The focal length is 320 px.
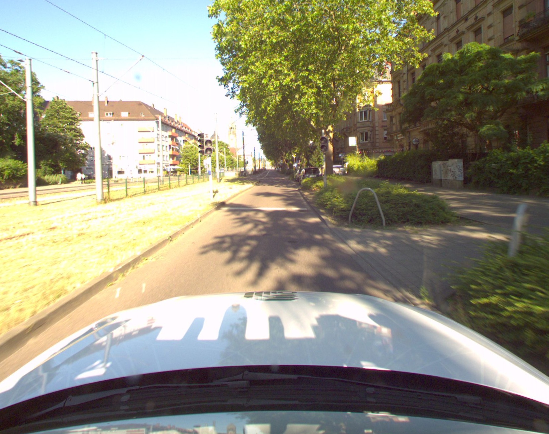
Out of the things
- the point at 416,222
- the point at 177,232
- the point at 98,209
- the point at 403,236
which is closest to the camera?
the point at 403,236

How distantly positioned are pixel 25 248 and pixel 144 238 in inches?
89.5

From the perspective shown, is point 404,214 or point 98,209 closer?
point 404,214

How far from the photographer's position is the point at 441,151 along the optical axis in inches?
784

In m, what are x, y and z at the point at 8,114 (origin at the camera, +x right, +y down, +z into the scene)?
(-32.98, -12.46, 37.74)

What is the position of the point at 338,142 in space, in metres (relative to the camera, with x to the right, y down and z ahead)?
(14.83, -17.15, 73.72)

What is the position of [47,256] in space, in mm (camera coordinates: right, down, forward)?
(-3812, 634, 5465)

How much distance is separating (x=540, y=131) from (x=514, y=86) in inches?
329

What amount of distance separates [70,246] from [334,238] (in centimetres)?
525

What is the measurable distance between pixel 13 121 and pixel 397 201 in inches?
2087

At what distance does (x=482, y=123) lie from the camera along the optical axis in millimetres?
14899

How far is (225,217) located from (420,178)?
15.2m

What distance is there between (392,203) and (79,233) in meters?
8.06

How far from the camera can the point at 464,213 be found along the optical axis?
9358mm

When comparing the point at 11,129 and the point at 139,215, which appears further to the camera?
the point at 11,129

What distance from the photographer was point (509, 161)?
12954mm

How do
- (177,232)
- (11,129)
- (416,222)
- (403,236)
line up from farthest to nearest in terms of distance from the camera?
(11,129) → (416,222) → (177,232) → (403,236)

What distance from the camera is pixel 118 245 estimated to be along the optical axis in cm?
601

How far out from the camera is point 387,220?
342 inches

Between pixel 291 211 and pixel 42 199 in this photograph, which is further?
pixel 42 199

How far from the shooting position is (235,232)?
25.8ft

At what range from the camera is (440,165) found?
18.1 m

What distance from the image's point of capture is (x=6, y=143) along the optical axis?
40621 mm
